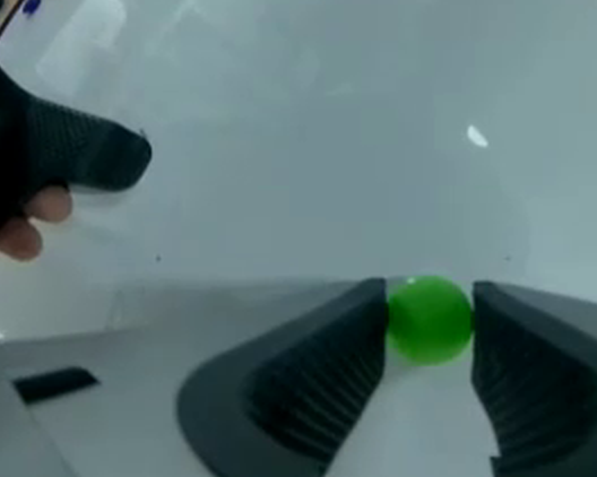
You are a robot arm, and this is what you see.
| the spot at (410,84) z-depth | 13.8 cm |
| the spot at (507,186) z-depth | 11.9 cm |
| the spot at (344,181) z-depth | 14.9 cm |
